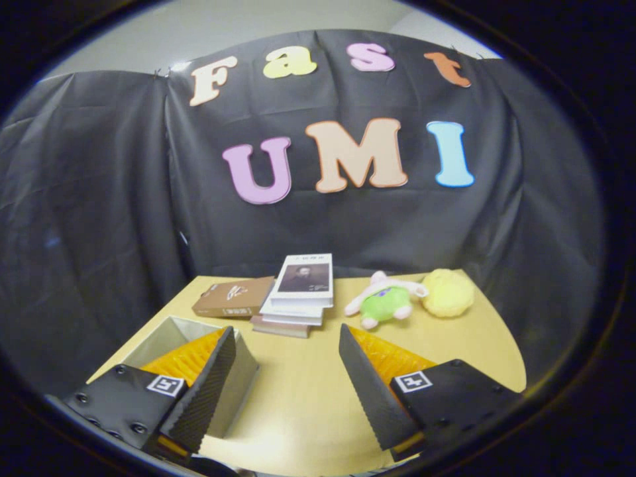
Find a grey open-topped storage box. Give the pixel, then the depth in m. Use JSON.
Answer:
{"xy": [173, 334], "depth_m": 0.374}

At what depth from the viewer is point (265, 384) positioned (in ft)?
1.23

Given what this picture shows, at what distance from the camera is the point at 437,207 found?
30.68 inches

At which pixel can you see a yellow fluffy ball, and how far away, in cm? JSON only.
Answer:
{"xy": [448, 292], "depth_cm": 51.7}

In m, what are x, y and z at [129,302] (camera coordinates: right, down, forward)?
(-0.779, 0.304, 0.615)

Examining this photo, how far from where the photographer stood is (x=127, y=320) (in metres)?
0.58

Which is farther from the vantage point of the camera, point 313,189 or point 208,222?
point 208,222

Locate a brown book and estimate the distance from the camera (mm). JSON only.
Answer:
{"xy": [233, 298], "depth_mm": 629}

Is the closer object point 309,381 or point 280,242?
point 309,381

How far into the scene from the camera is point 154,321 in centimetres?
58.4

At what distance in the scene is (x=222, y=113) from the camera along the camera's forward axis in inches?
31.75

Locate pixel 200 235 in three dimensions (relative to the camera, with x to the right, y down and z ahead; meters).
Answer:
(-0.597, -0.022, 0.995)

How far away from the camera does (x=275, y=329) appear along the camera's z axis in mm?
535

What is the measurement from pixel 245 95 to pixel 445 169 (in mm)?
940

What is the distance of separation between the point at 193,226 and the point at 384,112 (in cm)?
106.7

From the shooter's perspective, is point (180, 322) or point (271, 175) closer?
point (180, 322)

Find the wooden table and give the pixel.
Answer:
[477, 344]

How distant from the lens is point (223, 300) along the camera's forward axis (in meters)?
0.62

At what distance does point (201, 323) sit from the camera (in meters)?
0.37

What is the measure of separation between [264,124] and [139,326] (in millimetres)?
1163

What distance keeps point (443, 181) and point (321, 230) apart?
576 millimetres
